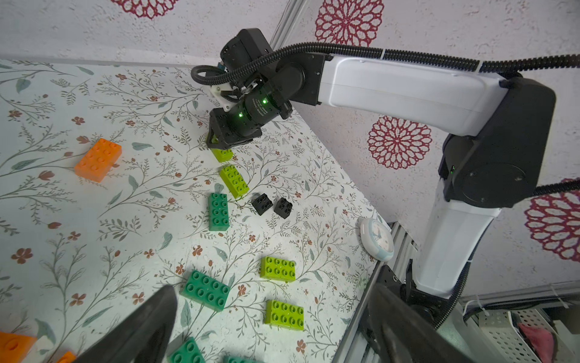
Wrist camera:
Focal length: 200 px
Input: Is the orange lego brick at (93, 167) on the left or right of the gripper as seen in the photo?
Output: left
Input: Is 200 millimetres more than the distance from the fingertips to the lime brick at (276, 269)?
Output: nope
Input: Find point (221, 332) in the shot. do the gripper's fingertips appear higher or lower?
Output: higher
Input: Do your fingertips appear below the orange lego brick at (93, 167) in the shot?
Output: yep
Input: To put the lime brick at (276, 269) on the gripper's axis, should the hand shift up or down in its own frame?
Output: down
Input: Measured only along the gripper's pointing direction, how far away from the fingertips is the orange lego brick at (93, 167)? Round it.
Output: 9 inches
